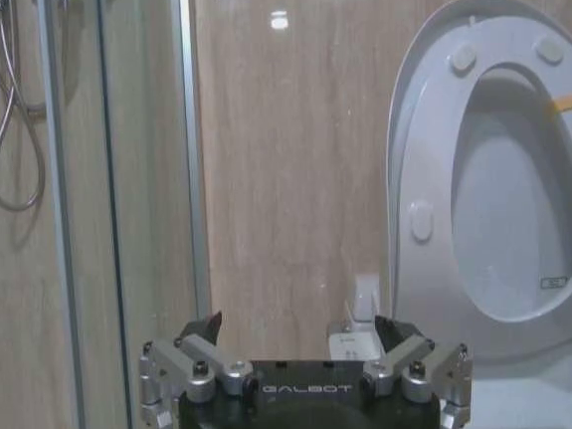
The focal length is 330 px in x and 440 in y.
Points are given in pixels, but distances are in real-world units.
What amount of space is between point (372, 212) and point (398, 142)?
11.60 inches

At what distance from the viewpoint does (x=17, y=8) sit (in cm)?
82.6

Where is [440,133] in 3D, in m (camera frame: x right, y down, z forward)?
(0.265, -0.104, 0.557)

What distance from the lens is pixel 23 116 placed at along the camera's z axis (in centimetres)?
84.6

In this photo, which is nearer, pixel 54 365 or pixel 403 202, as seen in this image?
pixel 403 202

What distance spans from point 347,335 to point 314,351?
9.21 inches

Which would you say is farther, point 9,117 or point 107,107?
point 9,117

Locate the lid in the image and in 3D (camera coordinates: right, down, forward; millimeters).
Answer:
(512, 178), at (410, -49, 580)

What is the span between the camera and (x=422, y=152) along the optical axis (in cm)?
54.8

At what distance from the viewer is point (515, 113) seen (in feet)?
1.87

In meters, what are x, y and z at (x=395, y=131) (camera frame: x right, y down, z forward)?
(0.190, -0.109, 0.566)

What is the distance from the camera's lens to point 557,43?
0.56m

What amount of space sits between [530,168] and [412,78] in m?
0.24

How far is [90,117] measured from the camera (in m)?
0.43

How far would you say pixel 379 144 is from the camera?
834 mm

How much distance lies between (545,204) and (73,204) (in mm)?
726

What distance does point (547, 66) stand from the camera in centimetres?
55.5

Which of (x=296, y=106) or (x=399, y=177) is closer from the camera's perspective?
(x=399, y=177)
